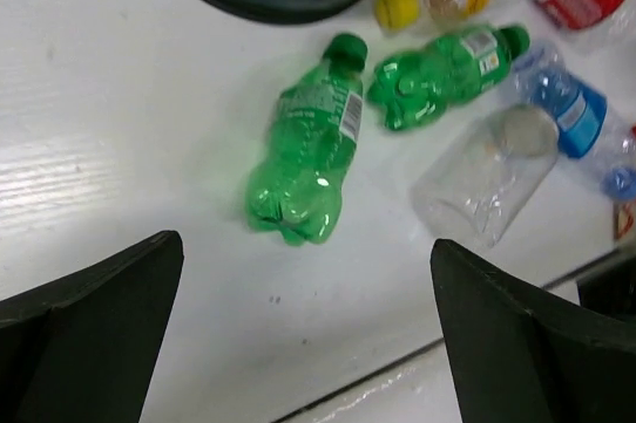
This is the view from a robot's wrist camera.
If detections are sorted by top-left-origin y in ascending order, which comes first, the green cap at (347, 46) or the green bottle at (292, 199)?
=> the green cap
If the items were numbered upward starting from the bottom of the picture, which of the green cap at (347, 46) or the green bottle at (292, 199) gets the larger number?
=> the green cap
